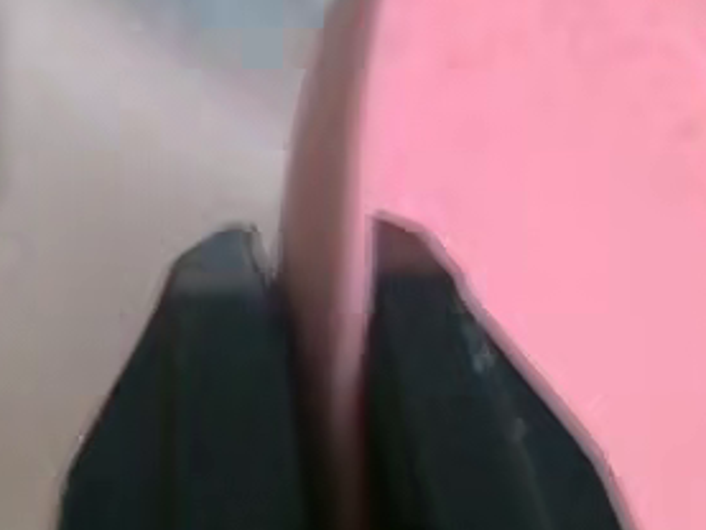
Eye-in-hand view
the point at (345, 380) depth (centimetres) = 7.4
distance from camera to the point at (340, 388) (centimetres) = 7.4
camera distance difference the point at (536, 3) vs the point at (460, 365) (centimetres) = 9.1
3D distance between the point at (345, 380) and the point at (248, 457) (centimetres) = 1.2
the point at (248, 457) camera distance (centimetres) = 6.4
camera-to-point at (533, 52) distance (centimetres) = 16.0
